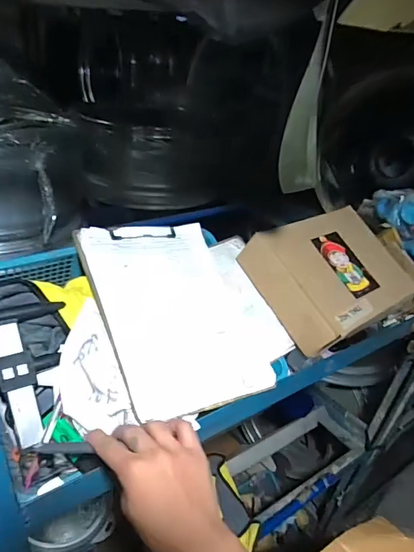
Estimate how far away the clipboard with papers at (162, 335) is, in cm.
58.1
